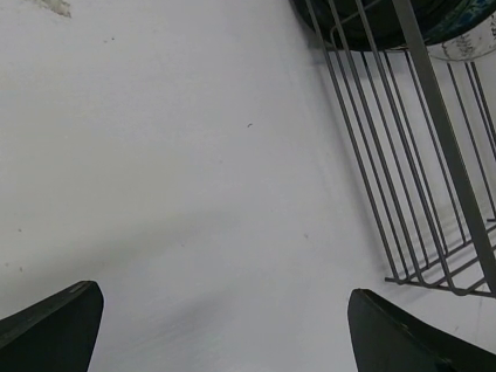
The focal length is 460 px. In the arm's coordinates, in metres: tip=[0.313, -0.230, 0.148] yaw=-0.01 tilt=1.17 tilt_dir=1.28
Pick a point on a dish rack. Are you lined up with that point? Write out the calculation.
Dish rack: pixel (481, 240)
Going straight down, the gripper lands at: (104, 313)
Offset right in the image ~ 0.192 m
Offset up in the image ~ 0.045 m
Image right, in the arm's axes = (cos(yaw), sin(yaw)) = (cos(-0.01), sin(-0.01)) = (1.000, -0.010)
Image up, in the arm's axes = (-sin(yaw), cos(yaw)) = (0.010, 1.000)
Move = offset right * image right + offset up * image up = 0.192 * (1.000, -0.010) + 0.045 * (0.010, 1.000) = (0.192, 0.043) m
Target = tip + move = (0.313, -0.230) + (0.192, 0.043) = (0.505, -0.187) m
Distance to move = sqrt(0.192**2 + 0.043**2) = 0.197 m
Lined up (within 0.02 m)? 0.197 >= 0.02, so no
